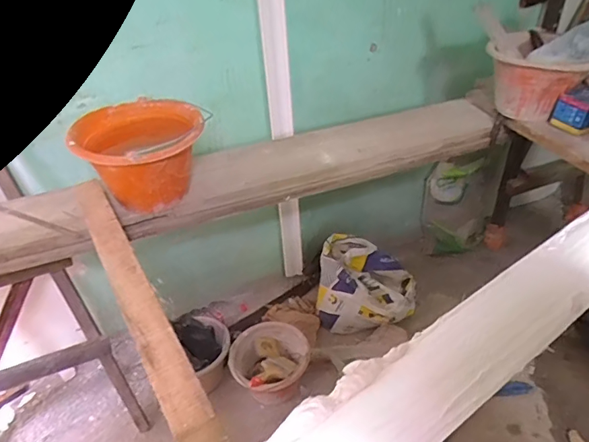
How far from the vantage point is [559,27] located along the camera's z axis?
1.768 meters

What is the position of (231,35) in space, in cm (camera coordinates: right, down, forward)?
(-17.7, -52.6, 128.5)

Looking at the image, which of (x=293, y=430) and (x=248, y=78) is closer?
(x=293, y=430)

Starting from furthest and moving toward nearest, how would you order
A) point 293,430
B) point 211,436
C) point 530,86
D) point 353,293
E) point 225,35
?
point 353,293 > point 225,35 > point 530,86 > point 211,436 > point 293,430

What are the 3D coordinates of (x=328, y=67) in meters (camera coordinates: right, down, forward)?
(0.117, -0.532, 1.568)

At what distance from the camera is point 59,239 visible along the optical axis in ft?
2.962

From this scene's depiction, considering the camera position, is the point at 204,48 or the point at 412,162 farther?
the point at 204,48

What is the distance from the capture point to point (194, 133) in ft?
2.888

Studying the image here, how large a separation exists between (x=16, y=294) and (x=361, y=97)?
125.4 centimetres

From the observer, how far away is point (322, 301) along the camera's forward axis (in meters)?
1.646

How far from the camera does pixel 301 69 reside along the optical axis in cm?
158.1

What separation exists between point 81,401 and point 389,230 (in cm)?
133.7

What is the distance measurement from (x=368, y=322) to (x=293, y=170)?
0.746m

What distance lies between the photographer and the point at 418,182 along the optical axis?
1841 mm

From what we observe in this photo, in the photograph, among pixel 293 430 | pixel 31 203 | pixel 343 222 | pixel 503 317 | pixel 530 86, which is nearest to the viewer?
pixel 293 430

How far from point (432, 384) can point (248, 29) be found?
117.3cm

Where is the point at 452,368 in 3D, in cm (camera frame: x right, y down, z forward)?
(11.8, 11.0, 34.0)

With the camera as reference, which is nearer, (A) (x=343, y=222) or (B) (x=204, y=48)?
(B) (x=204, y=48)

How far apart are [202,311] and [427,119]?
3.588 ft

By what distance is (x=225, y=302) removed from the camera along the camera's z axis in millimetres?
1799

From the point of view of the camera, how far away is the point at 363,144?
115.5 cm

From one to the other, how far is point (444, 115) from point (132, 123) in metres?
0.869

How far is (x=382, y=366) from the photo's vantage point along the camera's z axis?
1.125 ft
